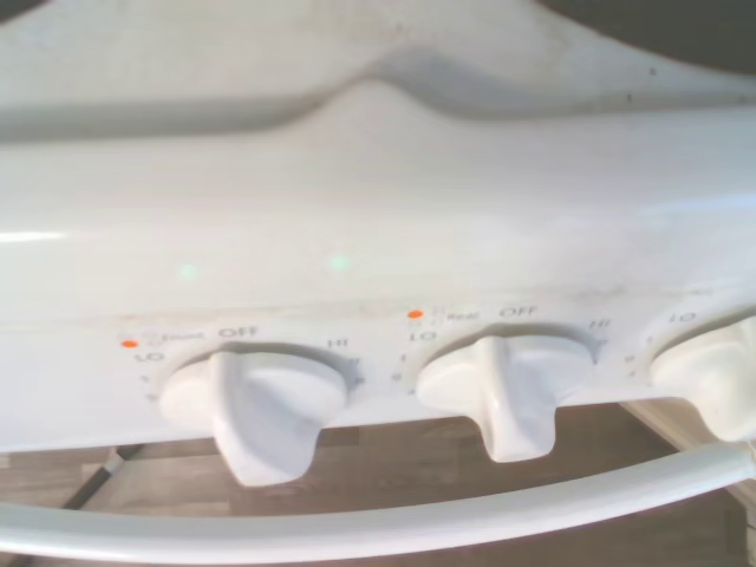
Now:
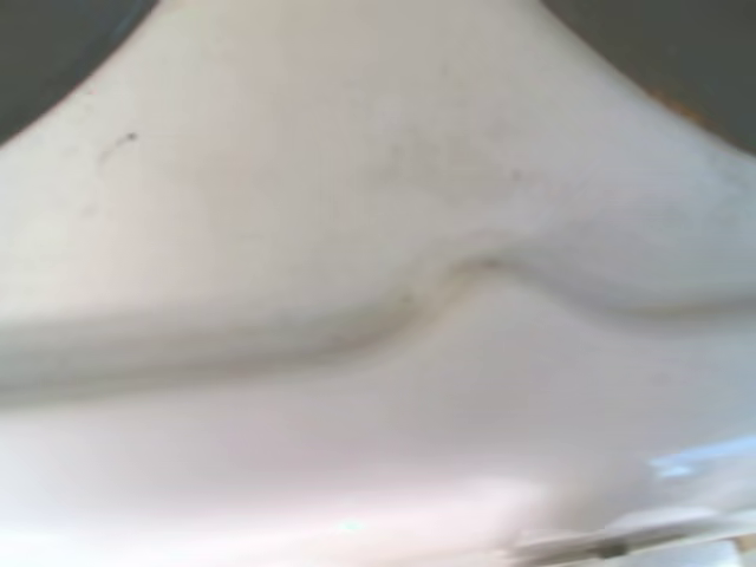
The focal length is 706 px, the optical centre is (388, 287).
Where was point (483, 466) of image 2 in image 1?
[355, 206]
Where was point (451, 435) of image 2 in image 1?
[333, 183]
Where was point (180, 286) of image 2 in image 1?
[160, 88]
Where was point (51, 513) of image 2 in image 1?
[67, 212]
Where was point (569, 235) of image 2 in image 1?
[433, 68]
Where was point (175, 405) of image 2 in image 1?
[149, 148]
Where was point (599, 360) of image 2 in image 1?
[437, 140]
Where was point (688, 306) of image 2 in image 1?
[512, 118]
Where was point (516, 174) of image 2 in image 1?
[396, 24]
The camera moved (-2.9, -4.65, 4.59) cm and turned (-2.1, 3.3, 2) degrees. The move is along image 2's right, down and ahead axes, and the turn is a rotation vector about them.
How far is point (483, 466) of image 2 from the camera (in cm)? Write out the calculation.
Match in image 1: (355, 206)
Lens distortion: small
With the camera's turn undone = (355, 206) rotated by (2.1, -3.3, -2) degrees = (311, 181)
Disparity in y = 181 − 466 = -285 px
Pixels from centre = 181 − 287 = -106 px
Depth = (focal length × move down − pixels from centre × move ahead) / disparity = (706 × (-4.65) − (-106) × 4.59) / (-285) = (-3282.9 − (-486.54)) / (-285) = -2796.36 / (-285) = 9.8 cm
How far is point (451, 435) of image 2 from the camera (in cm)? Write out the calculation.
Match in image 1: (333, 183)
Lens distortion: small
With the camera's turn undone = (333, 183) rotated by (2.1, -3.3, -2) degrees = (287, 158)
Disparity in y = 158 − 435 = -277 px
Pixels from centre = 158 − 287 = -129 px
Depth = (focal length × move down − pixels from centre × move ahead) / disparity = (706 × (-4.65) − (-129) × 4.59) / (-277) = (-3282.9 − (-592.11)) / (-277) = -2690.79 / (-277) = 9.7 cm
